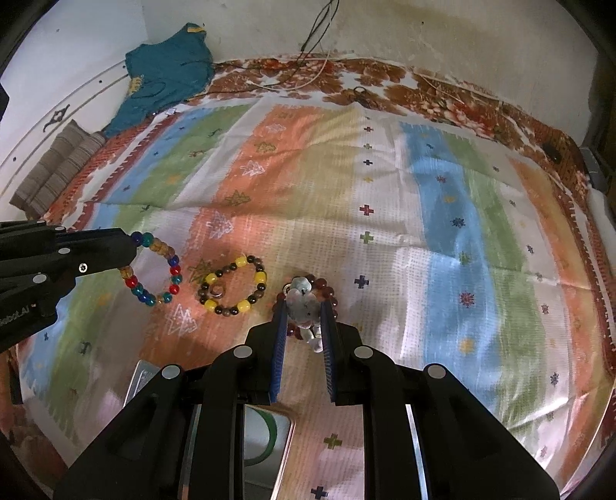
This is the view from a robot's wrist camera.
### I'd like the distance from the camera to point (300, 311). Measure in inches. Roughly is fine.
5 inches

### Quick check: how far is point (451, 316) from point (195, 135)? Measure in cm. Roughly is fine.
59 centimeters

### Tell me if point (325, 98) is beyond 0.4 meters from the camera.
yes

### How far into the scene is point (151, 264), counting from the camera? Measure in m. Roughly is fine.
0.27 meters

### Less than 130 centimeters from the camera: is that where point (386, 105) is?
yes

